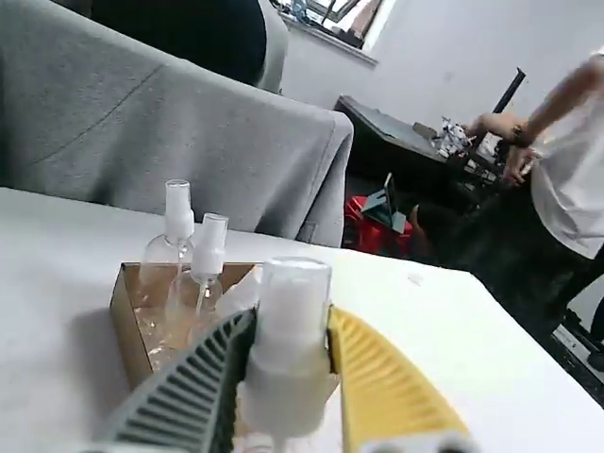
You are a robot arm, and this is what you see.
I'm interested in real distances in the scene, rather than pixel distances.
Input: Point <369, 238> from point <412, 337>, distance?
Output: Point <412, 337> lies at a distance from point <369, 238> of about 1.077 metres.
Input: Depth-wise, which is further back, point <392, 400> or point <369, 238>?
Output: Given point <392, 400> and point <369, 238>, the farther one from the lens is point <369, 238>.
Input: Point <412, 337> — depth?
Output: Point <412, 337> has a depth from the camera of 0.567 metres.
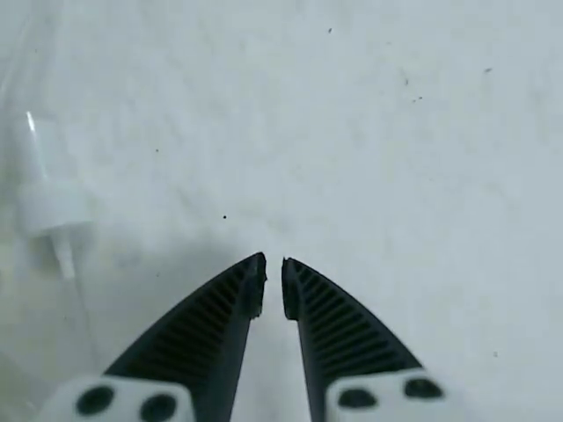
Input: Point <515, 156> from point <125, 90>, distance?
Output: Point <125, 90> lies at a distance from point <515, 156> of about 0.165 metres.
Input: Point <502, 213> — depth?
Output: Point <502, 213> has a depth from the camera of 0.168 metres.
